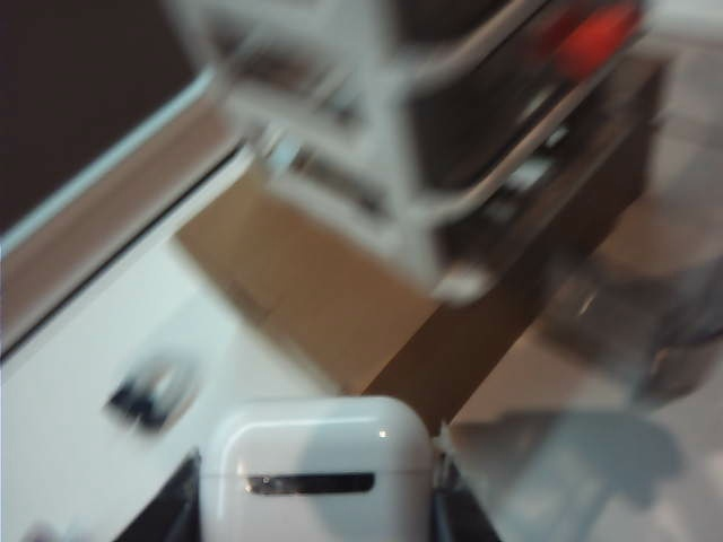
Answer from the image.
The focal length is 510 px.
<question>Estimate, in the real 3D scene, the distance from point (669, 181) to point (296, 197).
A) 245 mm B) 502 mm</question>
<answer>A</answer>
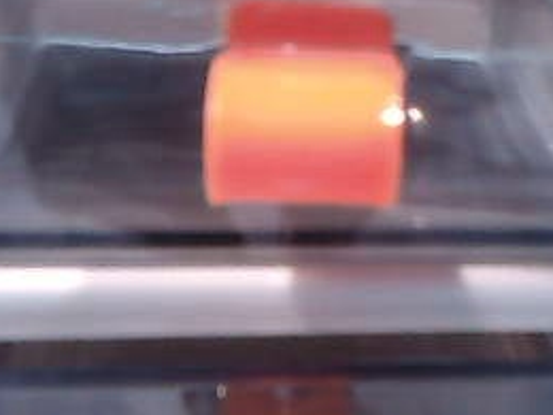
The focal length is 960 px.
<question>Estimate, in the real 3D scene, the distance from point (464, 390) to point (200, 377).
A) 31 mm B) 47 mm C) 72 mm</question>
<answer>A</answer>
